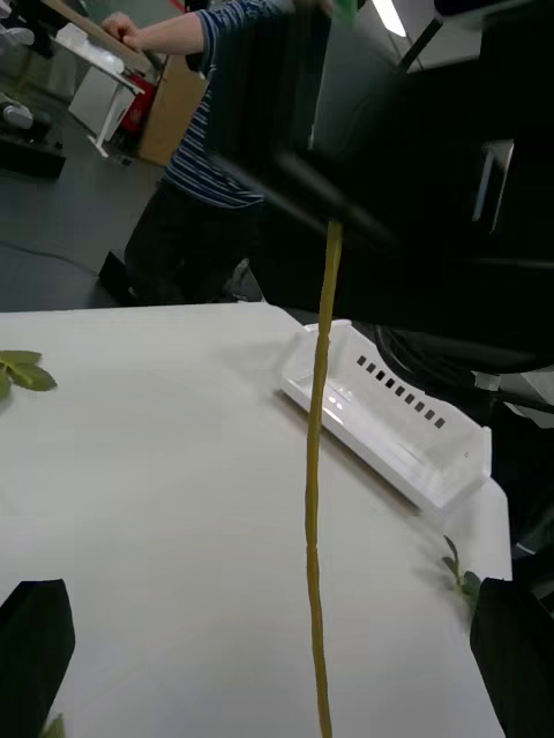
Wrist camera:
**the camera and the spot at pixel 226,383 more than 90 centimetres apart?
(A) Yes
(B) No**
B

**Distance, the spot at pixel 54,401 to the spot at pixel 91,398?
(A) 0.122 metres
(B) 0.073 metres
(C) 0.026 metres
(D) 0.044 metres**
D

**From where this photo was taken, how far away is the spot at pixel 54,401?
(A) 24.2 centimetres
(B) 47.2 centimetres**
B

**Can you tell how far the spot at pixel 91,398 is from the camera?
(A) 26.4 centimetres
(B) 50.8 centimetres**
B

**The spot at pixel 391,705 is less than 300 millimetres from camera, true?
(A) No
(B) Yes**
A

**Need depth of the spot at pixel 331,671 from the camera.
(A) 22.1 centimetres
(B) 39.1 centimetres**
B

